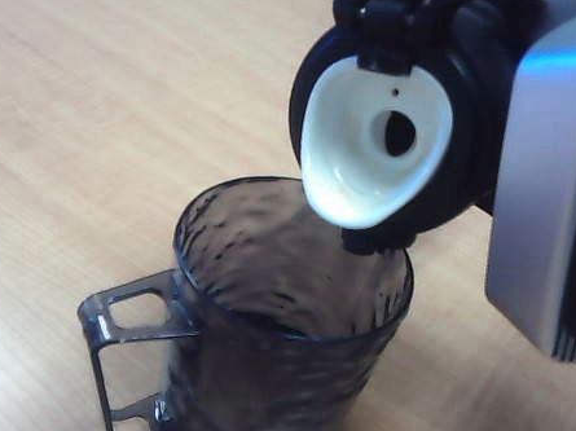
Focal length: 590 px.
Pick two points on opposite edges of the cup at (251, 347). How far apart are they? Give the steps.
Real size ≈ 7.9 cm
Edge pixels: (146, 277), (346, 410)
Apparent size = √((346 − 146)² + (410 − 277)²) = 240 px
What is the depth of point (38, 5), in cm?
50.0
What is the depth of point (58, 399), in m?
0.24
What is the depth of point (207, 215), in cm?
20.1
